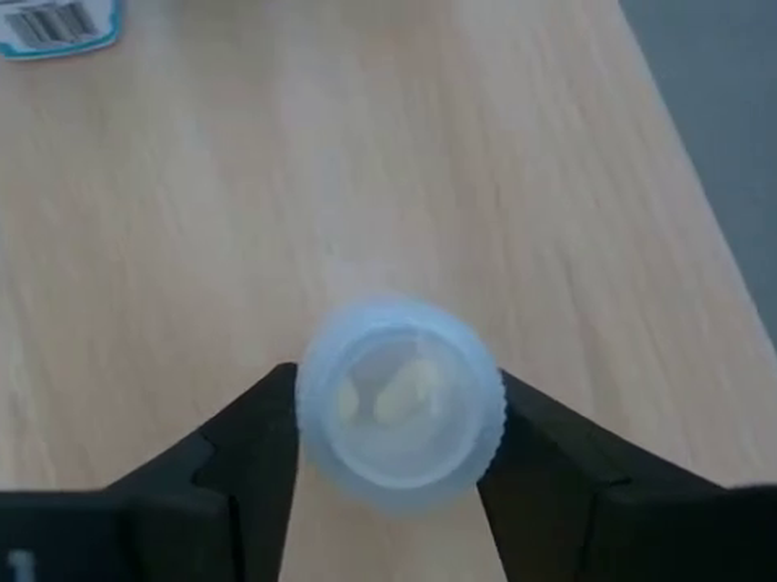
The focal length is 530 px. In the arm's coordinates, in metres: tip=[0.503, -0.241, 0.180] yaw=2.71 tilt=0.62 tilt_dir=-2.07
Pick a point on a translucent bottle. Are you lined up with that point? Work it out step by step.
Translucent bottle: at (400, 405)
Spot straight below the gripper: (379, 384)
Error right in the image ≈ -0.002 m
Error up in the image ≈ -0.006 m
Image right, in the arm's axes = (cos(yaw), sin(yaw)) = (cos(2.71), sin(2.71)) = (-0.908, 0.418)
Image up, in the arm's axes = (-sin(yaw), cos(yaw)) = (-0.418, -0.908)
Move = error right × image right + error up × image up = -0.002 × (-0.908, 0.418) + (-0.006) × (-0.418, -0.908) = (0.004, 0.005) m
Goal = tip + move = (0.503, -0.241) + (0.004, 0.005) = (0.507, -0.236) m
Length of the move = √(0.004² + 0.005²) = 0.006 m
Lined up (within 0.02 m)? 0.006 < 0.02, so yes
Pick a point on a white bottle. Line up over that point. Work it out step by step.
White bottle: at (44, 25)
Spot straight below the gripper: (379, 384)
Error right in the image ≈ -0.088 m
Error up in the image ≈ 0.096 m
Image right, in the arm's axes = (cos(yaw), sin(yaw)) = (cos(2.71), sin(2.71)) = (-0.908, 0.418)
Image up, in the arm's axes = (-sin(yaw), cos(yaw)) = (-0.418, -0.908)
Move = error right × image right + error up × image up = -0.088 × (-0.908, 0.418) + 0.096 × (-0.418, -0.908) = (0.040, -0.124) m
Goal = tip + move = (0.503, -0.241) + (0.040, -0.124) = (0.543, -0.365) m
Length of the move = √(0.040² + (-0.124)²) = 0.130 m
Already lined up (within 0.02 m)? 0.130 ≥ 0.02, so no
